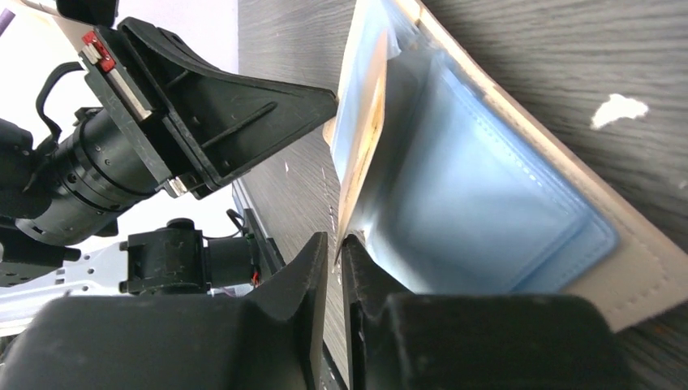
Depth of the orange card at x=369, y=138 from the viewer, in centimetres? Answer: 12.8 cm.
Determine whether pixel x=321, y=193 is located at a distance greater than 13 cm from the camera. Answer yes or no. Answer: Yes.
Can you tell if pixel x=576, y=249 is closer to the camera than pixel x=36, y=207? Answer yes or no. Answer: Yes.
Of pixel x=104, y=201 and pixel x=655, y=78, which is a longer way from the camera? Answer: Pixel x=104, y=201.
